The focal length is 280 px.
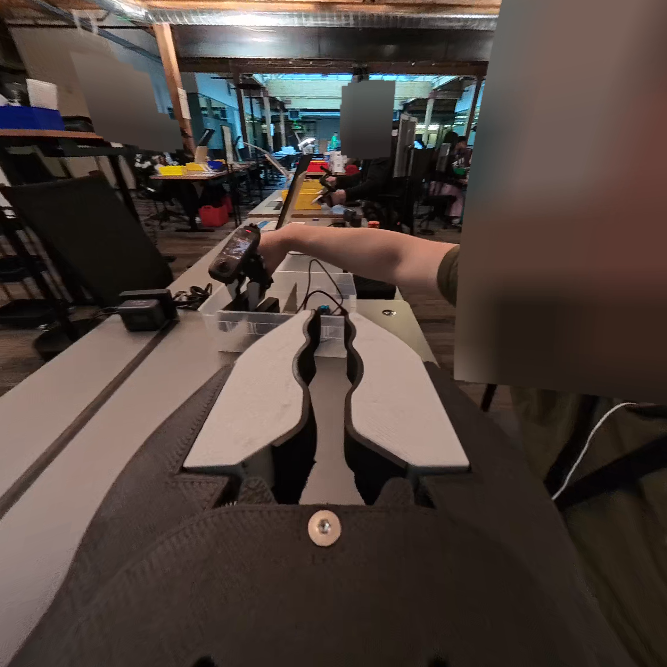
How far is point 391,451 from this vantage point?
0.067 metres

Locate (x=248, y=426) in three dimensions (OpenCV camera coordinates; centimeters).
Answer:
(-2.2, 2.4, 7.3)

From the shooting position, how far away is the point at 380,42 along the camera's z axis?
15.659ft

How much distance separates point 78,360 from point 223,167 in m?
5.015

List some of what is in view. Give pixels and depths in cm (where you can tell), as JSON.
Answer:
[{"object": "clear plastic bin", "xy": [252, 321]}, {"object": "black power brick", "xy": [146, 314], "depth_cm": 61.2}]

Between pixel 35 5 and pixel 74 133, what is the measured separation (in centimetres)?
507.5

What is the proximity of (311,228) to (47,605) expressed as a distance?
570mm

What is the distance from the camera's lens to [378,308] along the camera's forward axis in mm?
739

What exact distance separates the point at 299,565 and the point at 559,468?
0.402 meters

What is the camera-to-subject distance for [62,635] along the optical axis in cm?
4.2

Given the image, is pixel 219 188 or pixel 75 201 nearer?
pixel 75 201

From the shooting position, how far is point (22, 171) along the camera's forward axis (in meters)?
2.156

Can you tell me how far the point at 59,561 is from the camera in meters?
0.280

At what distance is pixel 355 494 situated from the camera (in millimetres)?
339

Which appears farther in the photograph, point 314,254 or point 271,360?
point 314,254

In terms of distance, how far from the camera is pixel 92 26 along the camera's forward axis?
4.688 m

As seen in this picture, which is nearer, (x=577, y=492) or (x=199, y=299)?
(x=577, y=492)

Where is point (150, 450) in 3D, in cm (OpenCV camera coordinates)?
(-4.4, 2.8, 6.7)
